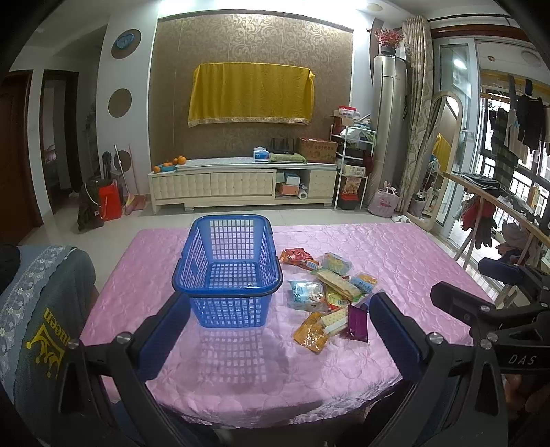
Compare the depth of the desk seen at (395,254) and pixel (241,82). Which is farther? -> The farther one is pixel (241,82).
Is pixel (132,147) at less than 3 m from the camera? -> yep
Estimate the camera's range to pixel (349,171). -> 1.77 m or so.
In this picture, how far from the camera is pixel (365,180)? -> Depth: 1.85 m.
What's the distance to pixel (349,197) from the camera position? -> Somewhere near 1.91 m.
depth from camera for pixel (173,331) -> Somewhere near 0.08 m.
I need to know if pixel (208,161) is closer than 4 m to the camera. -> yep
